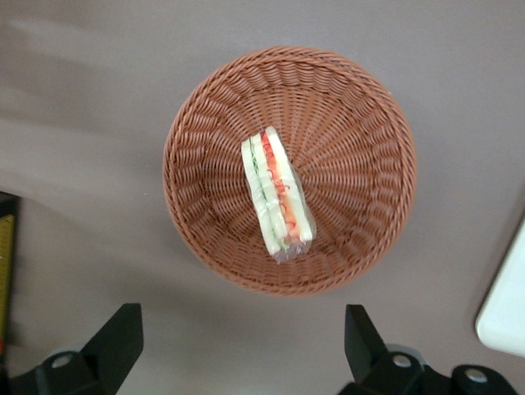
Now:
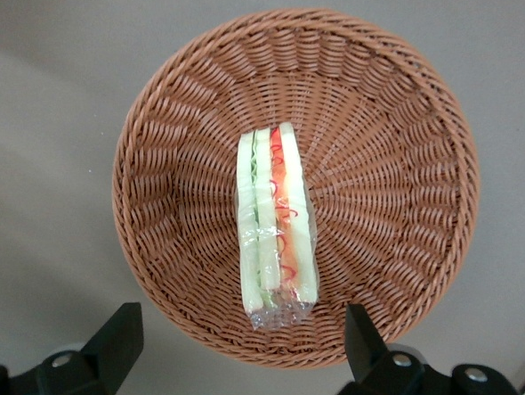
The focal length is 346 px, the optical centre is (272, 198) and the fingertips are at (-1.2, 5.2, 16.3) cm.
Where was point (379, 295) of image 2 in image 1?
[367, 229]
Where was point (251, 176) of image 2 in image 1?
[255, 170]
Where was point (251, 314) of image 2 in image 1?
[274, 255]
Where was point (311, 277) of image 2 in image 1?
[306, 225]
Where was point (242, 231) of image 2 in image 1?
[257, 207]
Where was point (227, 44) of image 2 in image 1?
[216, 87]
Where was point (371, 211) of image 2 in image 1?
[346, 171]
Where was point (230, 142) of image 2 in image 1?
[235, 149]
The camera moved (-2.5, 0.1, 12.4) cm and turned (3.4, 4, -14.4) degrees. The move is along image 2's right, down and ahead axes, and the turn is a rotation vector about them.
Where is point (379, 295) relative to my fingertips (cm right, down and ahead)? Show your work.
Match in image 1: (367, 229)
Lens distortion: small
Without the rotation = (367, 229) rotated by (-3.4, -4, 14.4) degrees = (329, 269)
Parallax in x = 329 − 379 = -50 px
Pixels from centre = 329 − 272 = 57 px
Depth = (focal length × move right − pixels from centre × move ahead) ÷ parallax = (346 × (-2.5) − 57 × 12.4) ÷ (-50) = (-865 − 706.8) ÷ (-50) = -1571.8 ÷ (-50) = 31.4 cm
Right of the camera = (x − centre x) × depth ÷ focal length = (379 − 272) × 31.4 ÷ 346 = 9.7 cm
Down from the camera = (y − centre y) × depth ÷ focal length = (295 − 198) × 31.4 ÷ 346 = 8.8 cm
From the fingertips = (right, down, depth) − fingertips = (9.7, 8.8, 31.4) − (-1.2, 5.2, 16.3) = (10.9, 3.6, 15.1) cm
Between the fingers? no
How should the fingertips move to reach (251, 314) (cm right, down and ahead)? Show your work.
Match in image 1: (274, 255)
Lens distortion: small
Without the rotation = (274, 255) rotated by (-3.4, -4, 14.4) degrees = (233, 272)
Parallax in y = 272 − 314 = -42 px
Pixels from centre = 272 − 198 = 74 px
Depth = (focal length × move down − pixels from centre × move ahead) ÷ parallax = (346 × 0.1 − 74 × 12.4) ÷ (-42) = (34.6 − 917.6) ÷ (-42) = -883 ÷ (-42) = 21.0 cm
Right of the camera = (x − centre x) × depth ÷ focal length = (251 − 272) × 21.0 ÷ 346 = -1.3 cm
Down from the camera = (y − centre y) × depth ÷ focal length = (314 − 198) × 21.0 ÷ 346 = 7.0 cm
From the fingertips = (right, down, depth) − fingertips = (-1.3, 7.0, 21.0) − (-1.2, 5.2, 16.3) = (-0.1, 1.8, 4.7) cm
Between the fingers? no
